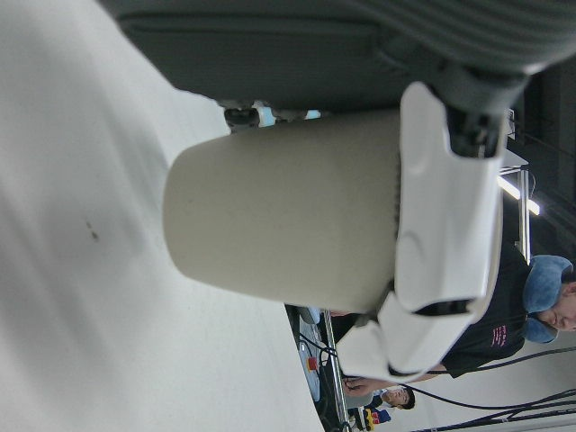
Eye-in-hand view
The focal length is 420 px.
I want to know how far the cup near [288, 211] is from the camera. Tell me briefly. Answer: It's 114 mm away.
How far from the camera would you say the point at [21, 407] is? Tell me briefly. Answer: That's 134 mm.
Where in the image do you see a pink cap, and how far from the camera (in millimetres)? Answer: I can't see the pink cap here.
